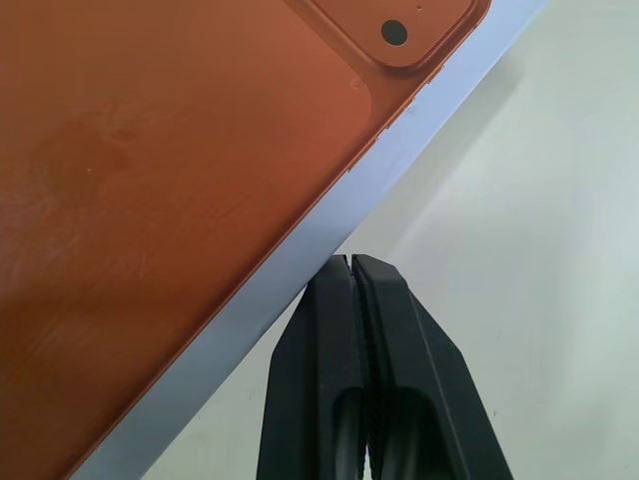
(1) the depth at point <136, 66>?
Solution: Point <136, 66> appears at a camera distance of 90 mm.
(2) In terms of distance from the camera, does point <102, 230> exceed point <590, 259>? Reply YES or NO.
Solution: NO
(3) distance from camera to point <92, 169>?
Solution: By my estimate, point <92, 169> is 86 mm from the camera.
